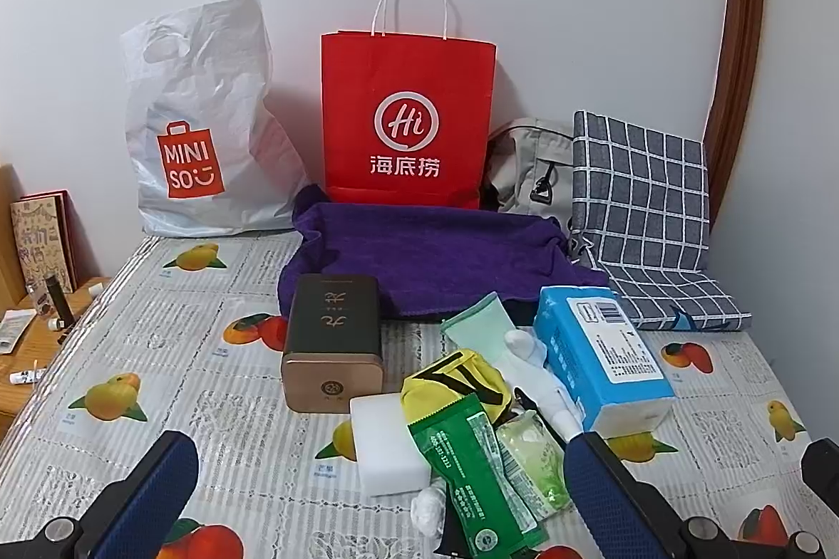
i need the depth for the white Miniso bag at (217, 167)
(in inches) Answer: 19.5
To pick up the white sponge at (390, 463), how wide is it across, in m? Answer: 0.042
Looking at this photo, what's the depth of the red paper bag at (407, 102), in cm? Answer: 53.1
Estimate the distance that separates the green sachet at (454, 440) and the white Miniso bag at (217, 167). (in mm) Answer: 421
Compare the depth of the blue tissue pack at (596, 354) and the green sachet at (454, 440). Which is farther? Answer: blue tissue pack
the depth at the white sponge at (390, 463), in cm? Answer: 29.4
